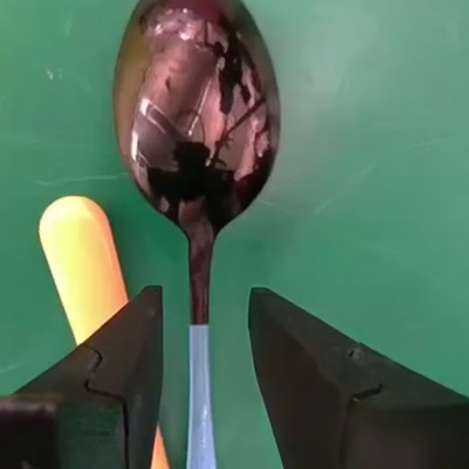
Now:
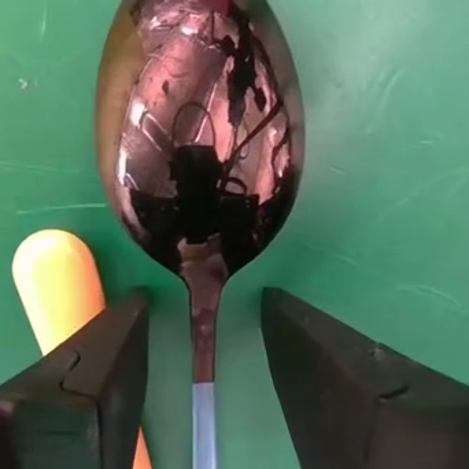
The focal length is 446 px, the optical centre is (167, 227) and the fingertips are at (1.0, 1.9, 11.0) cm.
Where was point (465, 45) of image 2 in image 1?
[408, 50]
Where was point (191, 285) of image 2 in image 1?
[189, 236]
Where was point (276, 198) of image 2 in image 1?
[255, 173]
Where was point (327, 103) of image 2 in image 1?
[299, 95]
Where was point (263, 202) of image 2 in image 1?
[246, 175]
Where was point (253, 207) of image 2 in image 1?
[236, 179]
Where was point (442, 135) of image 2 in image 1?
[392, 121]
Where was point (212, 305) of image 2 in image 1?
[207, 250]
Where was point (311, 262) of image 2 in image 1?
[286, 223]
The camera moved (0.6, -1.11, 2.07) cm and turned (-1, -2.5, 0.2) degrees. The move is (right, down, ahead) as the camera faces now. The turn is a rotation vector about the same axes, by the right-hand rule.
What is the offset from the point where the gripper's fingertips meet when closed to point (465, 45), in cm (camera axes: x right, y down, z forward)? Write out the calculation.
Match in image 1: (408, 50)
Lens distortion: small
With the camera's turn undone = (408, 50) rotated by (1, 2.5, -0.2) degrees = (435, 35)
Shift in x = 435 - 465 = -30 px
Pixels from centre = 435 - 167 = 268 px
Depth = (focal length · move right - pixels from centre · move ahead) / shift = (446 · 0.6 - 268 · 2.07) / (-30) = (267.6 - 554.76) / (-30) = -287.16 / (-30) = 9.6 cm
Right of the camera = (x - centre x) · depth / focal length = (465 - 167) · 9.6 / 446 = 6.4 cm
Down from the camera = (y - centre y) · depth / focal length = (45 - 227) · 9.6 / 446 = -3.9 cm
Offset = (right, down, depth) - fingertips = (6.4, -3.9, 9.6) - (1.0, 1.9, 11.0) = (5.4, -5.8, -1.4) cm
Between the fingers? no
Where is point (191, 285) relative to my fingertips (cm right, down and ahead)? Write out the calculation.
Match in image 1: (189, 236)
Lens distortion: small
With the camera's turn undone = (189, 236) rotated by (1, 2.5, -0.2) degrees = (209, 228)
Shift in y = 228 - 285 = -57 px
Pixels from centre = 228 - 227 = 1 px
Depth = (focal length · move down - pixels from centre · move ahead) / shift = (446 · (-1.11) - 1 · 2.07) / (-57) = (-495.06 - 2.07) / (-57) = -497.13 / (-57) = 8.7 cm
Right of the camera = (x - centre x) · depth / focal length = (191 - 167) · 8.7 / 446 = 0.5 cm
Down from the camera = (y - centre y) · depth / focal length = (285 - 227) · 8.7 / 446 = 1.1 cm
Offset = (right, down, depth) - fingertips = (0.5, 1.1, 8.7) - (1.0, 1.9, 11.0) = (-0.5, -0.8, -2.3) cm
Between the fingers? maybe
